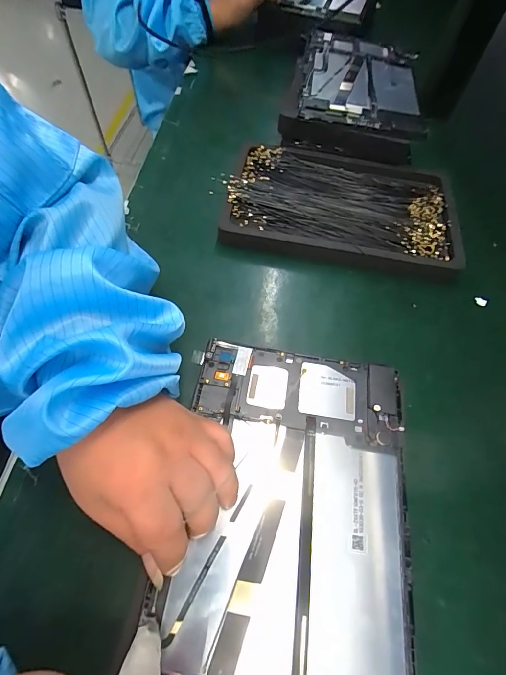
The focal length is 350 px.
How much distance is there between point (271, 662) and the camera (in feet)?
0.605

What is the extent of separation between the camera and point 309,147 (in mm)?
419

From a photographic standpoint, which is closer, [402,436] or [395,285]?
[402,436]

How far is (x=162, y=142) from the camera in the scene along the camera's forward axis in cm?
45.1

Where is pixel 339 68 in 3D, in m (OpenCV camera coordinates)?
(0.114, -0.355, 0.462)

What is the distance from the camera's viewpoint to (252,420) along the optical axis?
251mm

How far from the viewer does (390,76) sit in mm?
454

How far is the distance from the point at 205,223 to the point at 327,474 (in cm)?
26.0

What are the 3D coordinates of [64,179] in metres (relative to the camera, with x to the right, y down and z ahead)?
(-0.121, -0.101, 0.224)

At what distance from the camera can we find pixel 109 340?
176 millimetres

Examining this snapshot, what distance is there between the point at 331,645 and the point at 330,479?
0.084 metres

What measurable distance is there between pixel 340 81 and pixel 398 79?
3.05 inches

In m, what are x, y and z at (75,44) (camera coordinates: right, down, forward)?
(-0.590, -0.972, 1.166)

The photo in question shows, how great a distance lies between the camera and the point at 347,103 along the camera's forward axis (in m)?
0.417

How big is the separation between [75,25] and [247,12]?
916 millimetres

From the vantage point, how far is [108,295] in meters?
0.207

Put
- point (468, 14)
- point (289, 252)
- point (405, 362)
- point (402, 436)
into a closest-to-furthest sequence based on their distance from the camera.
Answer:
point (402, 436)
point (405, 362)
point (289, 252)
point (468, 14)

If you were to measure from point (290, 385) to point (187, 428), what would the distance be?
9.1 centimetres

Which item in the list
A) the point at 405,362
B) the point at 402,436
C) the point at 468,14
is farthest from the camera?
the point at 468,14

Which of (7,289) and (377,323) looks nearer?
(7,289)

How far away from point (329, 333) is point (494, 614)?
220 millimetres

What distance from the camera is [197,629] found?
19.1 centimetres

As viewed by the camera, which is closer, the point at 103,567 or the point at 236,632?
the point at 236,632
